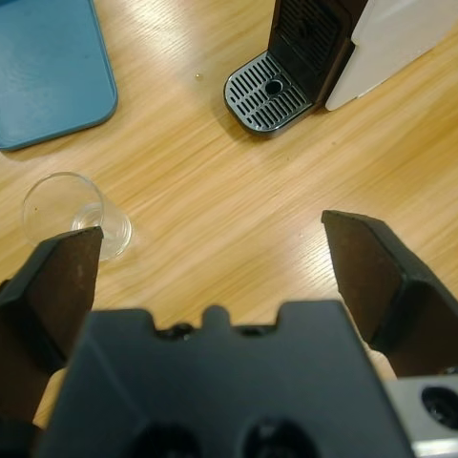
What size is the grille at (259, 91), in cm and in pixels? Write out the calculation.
Actual span ≈ 8.3 cm
Opposite edges: (241, 67), (284, 124)
Span in the image = √((284 − 241)² + (124 − 67)²) = 71 px
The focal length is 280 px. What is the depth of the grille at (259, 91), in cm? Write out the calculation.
Distance from the camera = focal length × actual span ÷ span in the image = 280 × 8.3 ÷ 71 = 32.7 cm
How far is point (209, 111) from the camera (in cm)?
34.0
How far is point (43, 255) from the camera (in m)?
0.09
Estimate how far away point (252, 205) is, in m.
0.32
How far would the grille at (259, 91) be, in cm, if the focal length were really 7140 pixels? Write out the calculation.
Distance from the camera = focal length × actual span ÷ span in the image = 7140 × 8.3 ÷ 71 = 834.7 cm
